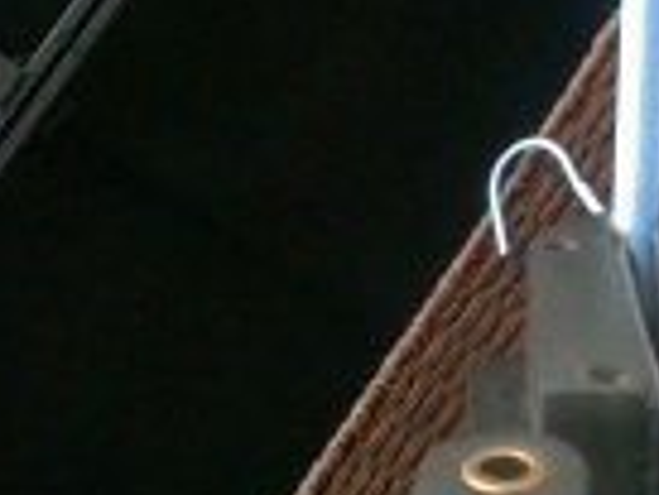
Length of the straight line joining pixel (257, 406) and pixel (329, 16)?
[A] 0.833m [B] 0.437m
B
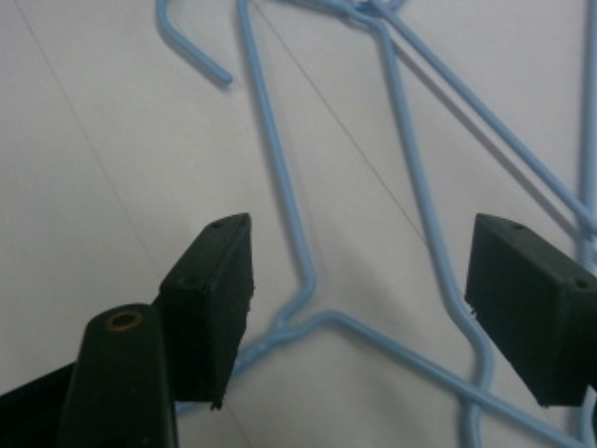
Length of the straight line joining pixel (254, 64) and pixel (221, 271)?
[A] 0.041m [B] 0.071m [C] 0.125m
C
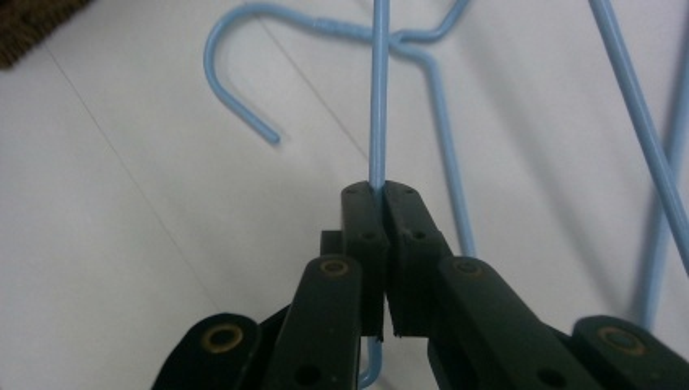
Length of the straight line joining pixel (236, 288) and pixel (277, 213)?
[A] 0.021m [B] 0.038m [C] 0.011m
B
